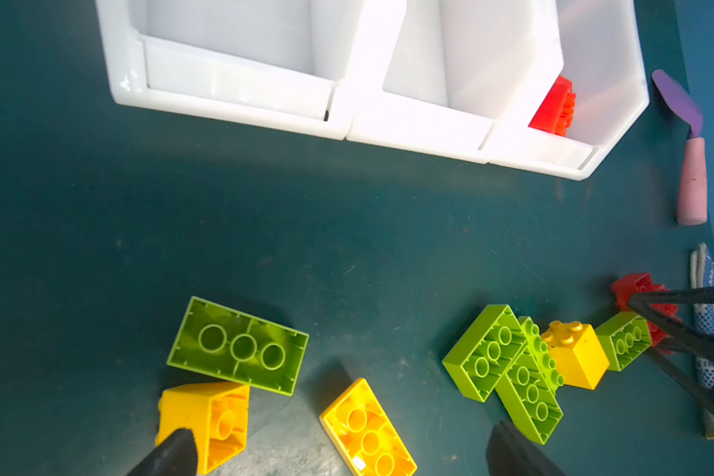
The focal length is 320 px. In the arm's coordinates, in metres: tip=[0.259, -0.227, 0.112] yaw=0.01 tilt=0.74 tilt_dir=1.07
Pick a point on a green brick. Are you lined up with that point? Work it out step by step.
Green brick: at (231, 345)
Where the gripper would land, going straight down: (270, 385)
Offset right in the picture ≈ -0.020 m
Offset up in the picture ≈ 0.020 m
Picture right, in the arm's axes = (cos(yaw), sin(yaw)) = (cos(0.01), sin(0.01)) = (1.000, 0.010)
Picture up, in the arm's axes = (-sin(yaw), cos(yaw)) = (-0.010, 1.000)
Move = offset right × picture right + offset up × picture up = -0.020 × (1.000, 0.010) + 0.020 × (-0.010, 1.000) = (-0.020, 0.020) m
Goal = tip + move = (0.259, -0.227) + (-0.020, 0.020) = (0.239, -0.207) m
Distance to move = √((-0.020)² + 0.020²) = 0.028 m
Lined up (within 0.02 m)? 0.028 ≥ 0.02, so no
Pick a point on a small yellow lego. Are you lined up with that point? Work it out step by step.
Small yellow lego: at (355, 421)
Where the gripper would land, going straight down: (270, 385)
Offset right in the picture ≈ 0.051 m
Offset up in the picture ≈ -0.024 m
Picture right, in the arm's axes = (cos(yaw), sin(yaw)) = (cos(0.01), sin(0.01)) = (1.000, 0.010)
Picture up, in the arm's axes = (-sin(yaw), cos(yaw)) = (-0.010, 1.000)
Move = offset right × picture right + offset up × picture up = 0.051 × (1.000, 0.010) + (-0.024) × (-0.010, 1.000) = (0.051, -0.023) m
Goal = tip + move = (0.259, -0.227) + (0.051, -0.023) = (0.310, -0.250) m
Distance to move = √(0.051² + (-0.023)²) = 0.056 m
Lined up (within 0.02 m)? 0.056 ≥ 0.02, so no
